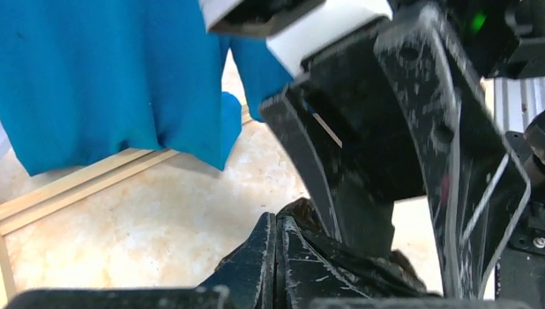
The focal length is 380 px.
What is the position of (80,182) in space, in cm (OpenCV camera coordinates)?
(-25.2, 3.7, 50.1)

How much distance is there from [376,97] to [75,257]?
451 millimetres

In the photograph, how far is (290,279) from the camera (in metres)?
0.085

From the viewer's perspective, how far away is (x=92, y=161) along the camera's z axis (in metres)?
0.525

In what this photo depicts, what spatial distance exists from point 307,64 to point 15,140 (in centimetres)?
41.0

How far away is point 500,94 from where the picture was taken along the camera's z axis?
0.639 meters

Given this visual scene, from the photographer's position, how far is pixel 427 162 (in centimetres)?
14.7

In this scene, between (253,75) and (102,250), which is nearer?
(253,75)

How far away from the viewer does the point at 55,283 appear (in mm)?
455

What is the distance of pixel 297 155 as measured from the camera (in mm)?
189

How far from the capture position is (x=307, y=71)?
181 mm

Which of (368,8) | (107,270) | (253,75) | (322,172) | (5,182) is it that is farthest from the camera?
(5,182)

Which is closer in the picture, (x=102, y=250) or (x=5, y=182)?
(x=102, y=250)

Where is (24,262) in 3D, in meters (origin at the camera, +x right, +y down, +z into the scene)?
(-0.312, 0.136, 0.472)

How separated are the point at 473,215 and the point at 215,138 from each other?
1.117 feet

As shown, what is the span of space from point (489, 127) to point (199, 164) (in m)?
0.452

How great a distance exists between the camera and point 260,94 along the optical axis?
1.202 feet

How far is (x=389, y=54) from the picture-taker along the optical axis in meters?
0.144

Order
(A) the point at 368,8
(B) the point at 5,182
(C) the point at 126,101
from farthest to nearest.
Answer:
(B) the point at 5,182 → (C) the point at 126,101 → (A) the point at 368,8

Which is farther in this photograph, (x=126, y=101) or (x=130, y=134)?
(x=130, y=134)

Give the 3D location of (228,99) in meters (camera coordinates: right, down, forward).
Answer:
(-0.061, -0.077, 0.543)

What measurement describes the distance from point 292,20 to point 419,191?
0.112m

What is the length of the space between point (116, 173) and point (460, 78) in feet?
1.581
